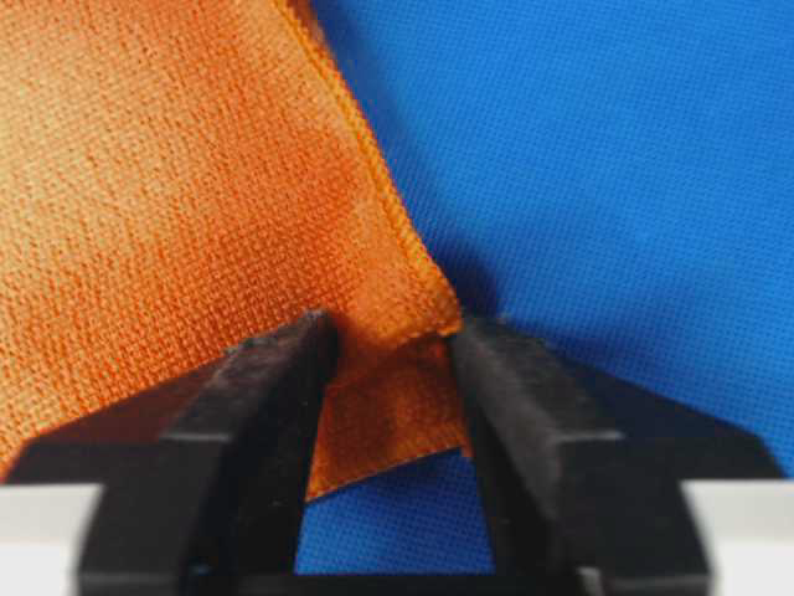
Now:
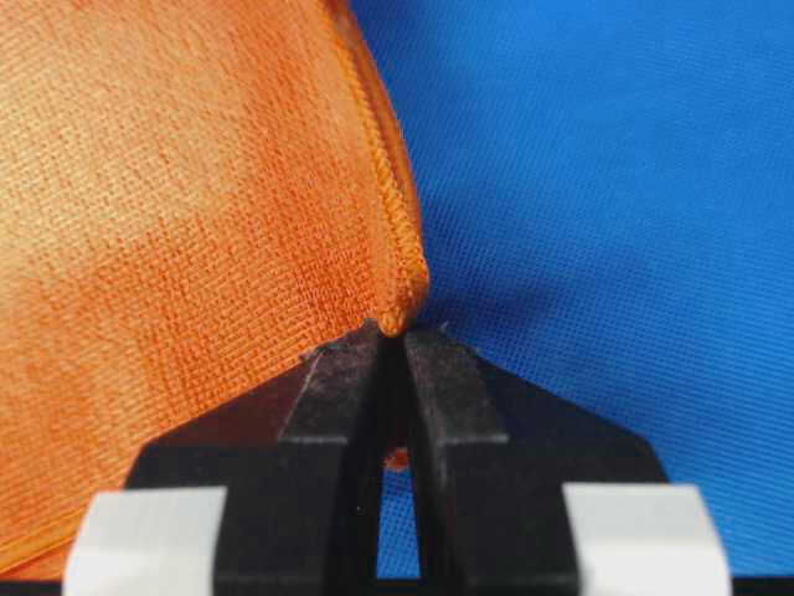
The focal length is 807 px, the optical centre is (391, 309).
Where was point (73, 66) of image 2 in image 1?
out of view
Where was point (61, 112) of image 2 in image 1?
out of view
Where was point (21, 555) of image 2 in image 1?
out of view
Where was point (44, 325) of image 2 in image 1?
out of view
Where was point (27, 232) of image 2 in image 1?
out of view
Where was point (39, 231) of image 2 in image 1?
out of view
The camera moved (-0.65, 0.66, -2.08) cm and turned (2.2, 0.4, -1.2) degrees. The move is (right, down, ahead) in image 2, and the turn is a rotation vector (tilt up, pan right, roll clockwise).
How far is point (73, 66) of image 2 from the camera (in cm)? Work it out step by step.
In image 1: out of view, so can't triangulate
Depth by eye ≈ 19.0 cm
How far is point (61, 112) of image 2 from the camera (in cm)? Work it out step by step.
In image 1: out of view, so can't triangulate
Depth by eye ≈ 18.9 cm
